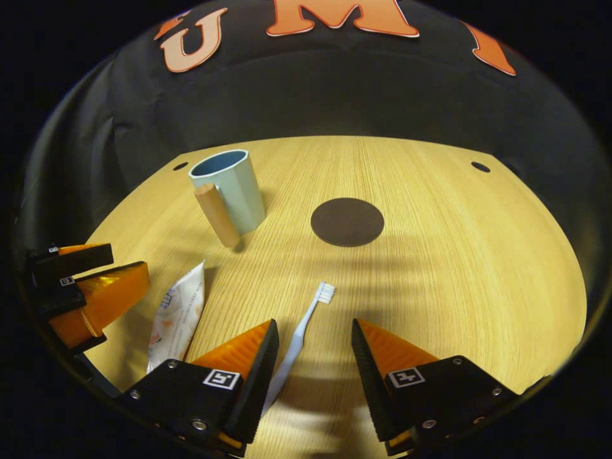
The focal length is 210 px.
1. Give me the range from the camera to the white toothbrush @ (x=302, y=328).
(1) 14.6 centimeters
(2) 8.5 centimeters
(1)
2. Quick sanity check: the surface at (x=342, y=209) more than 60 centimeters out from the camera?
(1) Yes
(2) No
(2)
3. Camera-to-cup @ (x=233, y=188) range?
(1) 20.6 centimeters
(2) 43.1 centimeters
(1)
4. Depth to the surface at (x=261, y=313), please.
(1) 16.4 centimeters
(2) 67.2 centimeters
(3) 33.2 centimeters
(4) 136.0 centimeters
(1)
